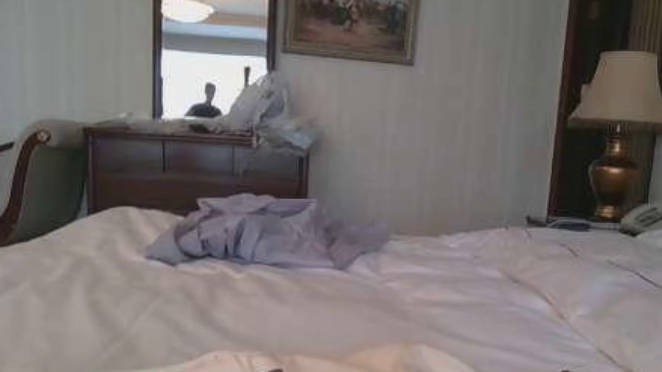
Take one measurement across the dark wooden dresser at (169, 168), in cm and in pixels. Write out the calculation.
True span ~ 112.7 cm
Edges: (88, 168), (306, 168)
Apparent span = 306 - 88 = 218 px
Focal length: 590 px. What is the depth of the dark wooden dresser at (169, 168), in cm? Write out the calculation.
Depth = focal length * true span / apparent span = 590 * 112.7 / 218 = 305.0 cm
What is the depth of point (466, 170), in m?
3.787
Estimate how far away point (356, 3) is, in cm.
353.7
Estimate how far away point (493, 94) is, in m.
3.727
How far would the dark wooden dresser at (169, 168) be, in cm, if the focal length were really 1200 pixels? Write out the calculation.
Depth = focal length * true span / apparent span = 1200 * 112.7 / 218 = 620.4 cm
